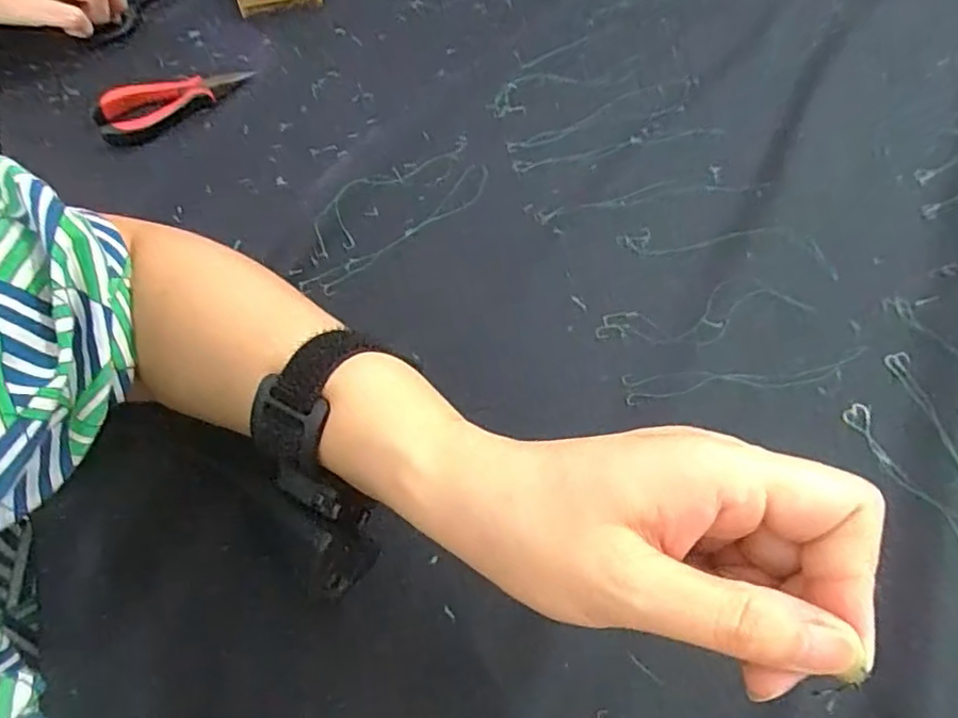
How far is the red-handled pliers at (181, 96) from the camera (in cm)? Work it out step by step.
Opposite edges: (95, 108), (252, 75)
Physical span across the view ≈ 12.1 cm
Span in pixels = sqrt((252 - 95)^2 + (108 - 75)^2) = 160 px
Focal length ≈ 610 px
Distance = focal length * physical span / span in pixels = 610 * 12.1 / 160 = 46.1 cm
